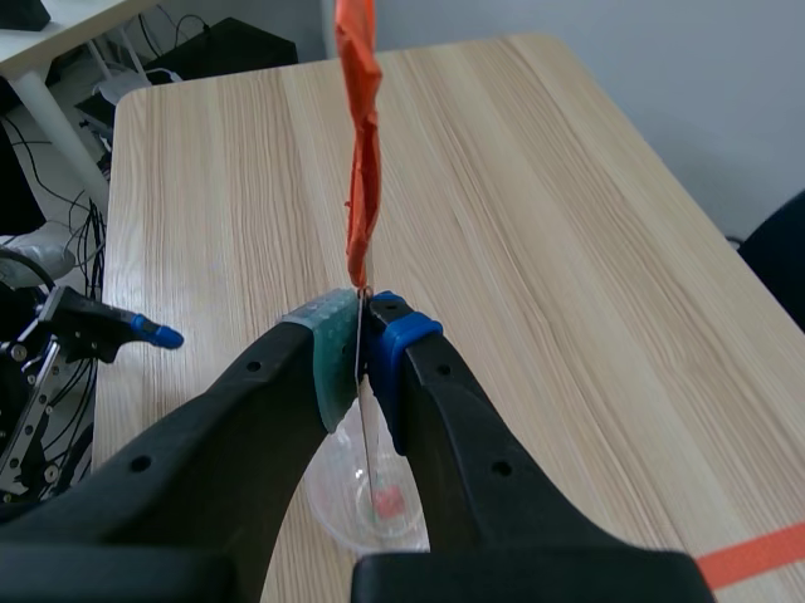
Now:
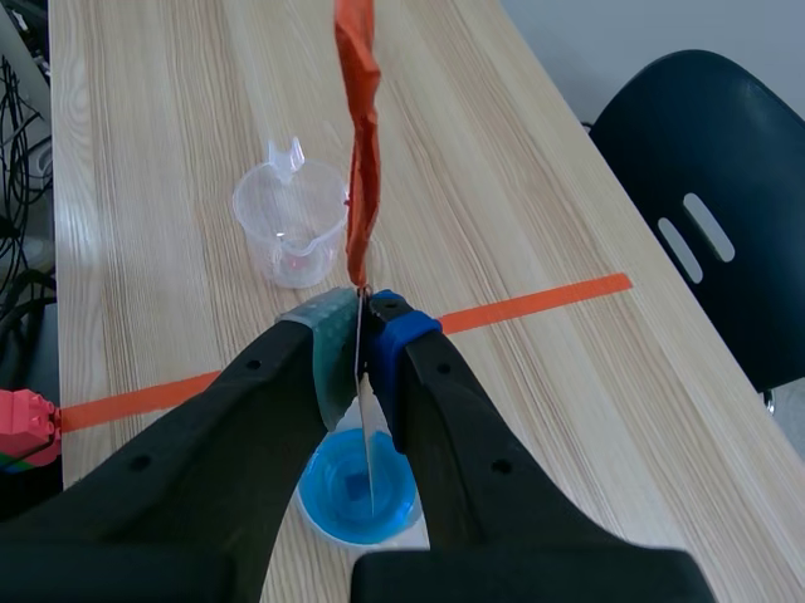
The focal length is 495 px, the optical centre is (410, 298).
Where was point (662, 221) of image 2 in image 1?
out of view
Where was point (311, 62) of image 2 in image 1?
[394, 202]
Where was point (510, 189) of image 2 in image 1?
[663, 370]
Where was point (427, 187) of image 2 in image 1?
[551, 375]
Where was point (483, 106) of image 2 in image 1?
[612, 246]
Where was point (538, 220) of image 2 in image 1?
[711, 419]
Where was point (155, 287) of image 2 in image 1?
hidden
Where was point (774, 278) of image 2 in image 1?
out of view
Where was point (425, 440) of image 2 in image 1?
on the gripper
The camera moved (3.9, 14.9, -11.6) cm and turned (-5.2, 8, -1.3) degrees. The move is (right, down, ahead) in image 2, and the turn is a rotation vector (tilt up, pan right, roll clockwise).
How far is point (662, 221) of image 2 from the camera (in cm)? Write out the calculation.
Match in image 1: out of view, so can't triangulate
Depth by eye ≈ 72.4 cm
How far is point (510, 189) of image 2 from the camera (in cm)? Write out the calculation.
Match in image 1: (663, 370)
Lens distortion: small
With the camera's turn undone = (663, 370) rotated by (5.2, -8, 1.3) degrees = (578, 326)
Disparity in y = 326 - 189 = 137 px
Pixels from centre = 326 - 298 = 28 px
Depth = (focal length × move down - pixels from centre × move ahead) / disparity = (495 × 14.9 - 28 × (-11.6)) / 137 = (7375.5 - (-324.8)) / 137 = 7700.3 / 137 = 56.2 cm
